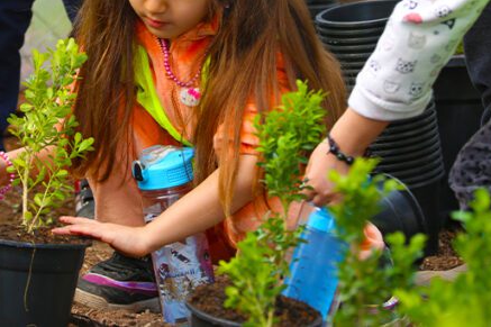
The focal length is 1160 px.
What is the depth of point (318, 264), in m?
2.27
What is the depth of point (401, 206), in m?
2.88
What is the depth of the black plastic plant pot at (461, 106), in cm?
366.2
